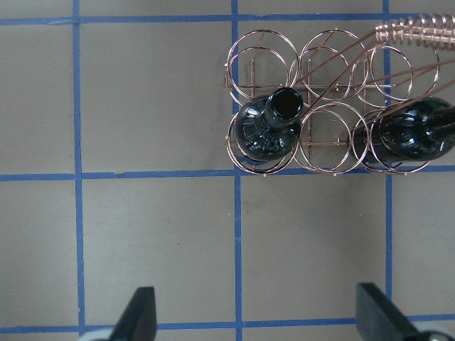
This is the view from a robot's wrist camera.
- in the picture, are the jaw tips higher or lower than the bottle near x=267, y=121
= lower
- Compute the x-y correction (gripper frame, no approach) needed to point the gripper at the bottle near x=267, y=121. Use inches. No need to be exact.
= 1 to the right and 4 up
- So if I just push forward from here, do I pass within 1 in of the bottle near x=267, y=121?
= no
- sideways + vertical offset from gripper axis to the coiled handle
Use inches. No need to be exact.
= 4 to the right and 5 up
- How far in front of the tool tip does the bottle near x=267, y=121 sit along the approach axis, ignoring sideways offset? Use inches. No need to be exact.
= 5
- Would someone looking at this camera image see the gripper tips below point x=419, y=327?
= no
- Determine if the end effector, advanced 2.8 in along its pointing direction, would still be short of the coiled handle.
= no
